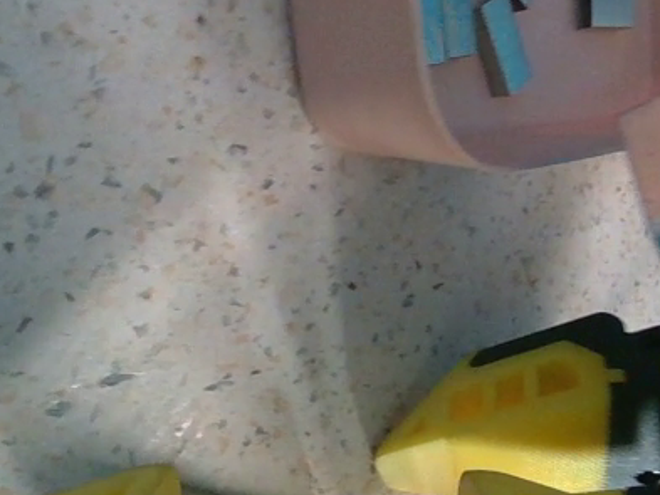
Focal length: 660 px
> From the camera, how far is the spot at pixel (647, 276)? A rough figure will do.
around 10 in
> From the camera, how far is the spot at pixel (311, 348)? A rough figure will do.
around 6 in
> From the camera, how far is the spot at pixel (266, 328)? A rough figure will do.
around 6 in
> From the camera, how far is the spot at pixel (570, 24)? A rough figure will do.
around 8 in
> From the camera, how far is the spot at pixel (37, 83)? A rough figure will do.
around 5 in
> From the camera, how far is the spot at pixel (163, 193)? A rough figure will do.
around 5 in
